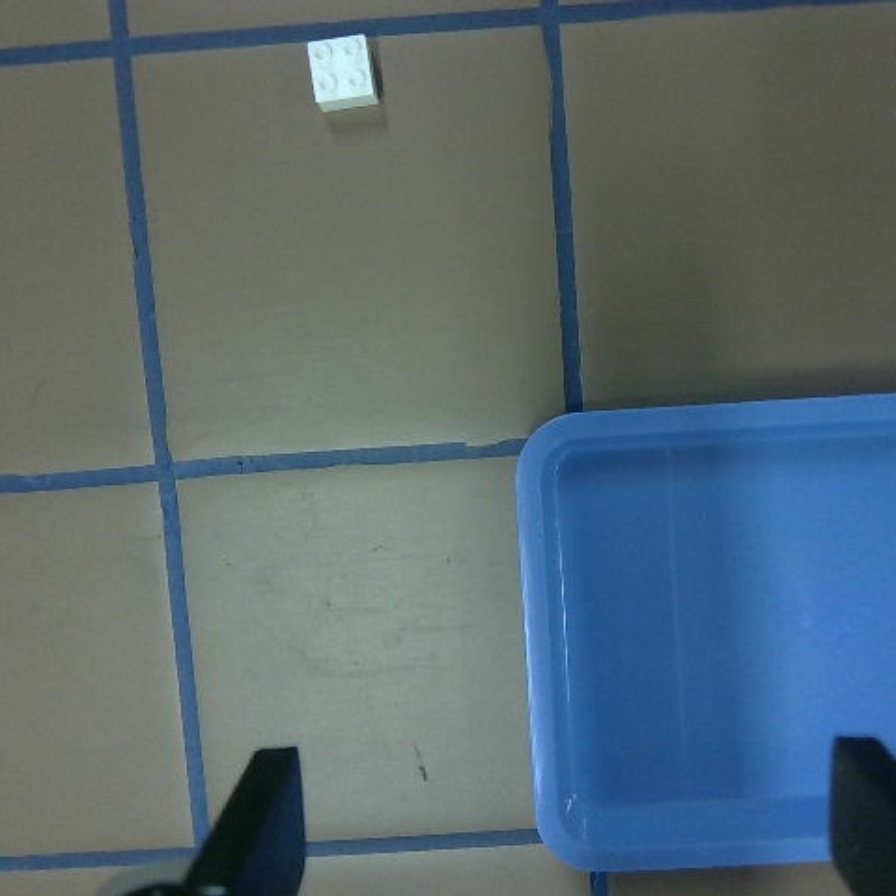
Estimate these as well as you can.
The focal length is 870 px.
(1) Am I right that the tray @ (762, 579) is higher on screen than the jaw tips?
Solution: Yes.
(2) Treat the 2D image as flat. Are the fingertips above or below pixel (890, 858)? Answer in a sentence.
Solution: The fingertips appear above pixel (890, 858) in the 2D image.
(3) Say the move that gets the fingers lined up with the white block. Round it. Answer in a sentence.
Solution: To point right at the white block, I need to shift 10 centimetres left and 23 centimetres up.
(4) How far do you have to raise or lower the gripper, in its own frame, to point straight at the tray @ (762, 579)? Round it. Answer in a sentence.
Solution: The gripper's vertical error to the tray @ (762, 579), expressed in its own frame, is 6 centimetres down.
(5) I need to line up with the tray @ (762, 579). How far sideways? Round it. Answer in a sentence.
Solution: The side offset from the fingertips to the tray works out to 14 centimetres right.
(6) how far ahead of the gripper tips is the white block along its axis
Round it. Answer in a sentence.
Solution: The approach-axis offset between the TCP and the white block is 33 centimetres.
